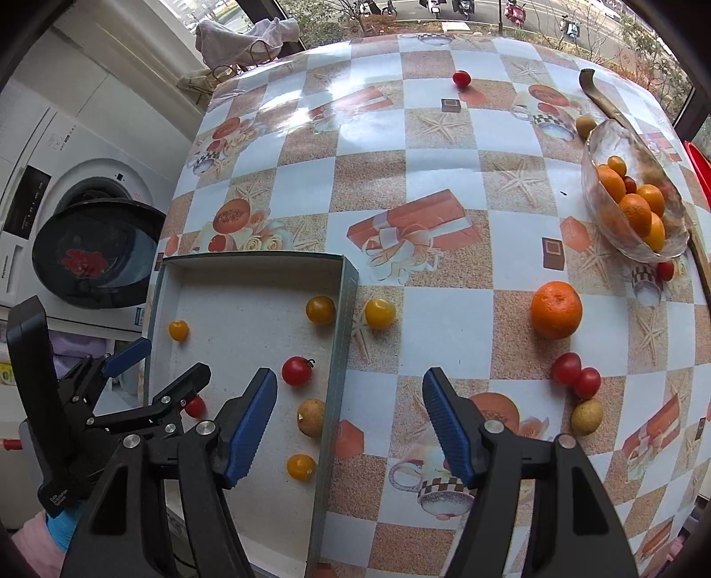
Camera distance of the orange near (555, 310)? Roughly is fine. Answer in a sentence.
The camera sees the orange near (555, 310) at a depth of 0.13 metres.

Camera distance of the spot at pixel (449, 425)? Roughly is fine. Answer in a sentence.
The camera sees the spot at pixel (449, 425) at a depth of 0.08 metres.

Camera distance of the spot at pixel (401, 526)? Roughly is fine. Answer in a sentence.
The camera sees the spot at pixel (401, 526) at a depth of 0.16 metres.

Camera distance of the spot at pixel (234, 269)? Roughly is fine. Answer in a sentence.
The camera sees the spot at pixel (234, 269) at a depth of 0.24 metres.

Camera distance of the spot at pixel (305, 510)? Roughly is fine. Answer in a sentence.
The camera sees the spot at pixel (305, 510) at a depth of 0.18 metres.

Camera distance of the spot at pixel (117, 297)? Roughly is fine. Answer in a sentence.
The camera sees the spot at pixel (117, 297) at a depth of 0.64 metres.

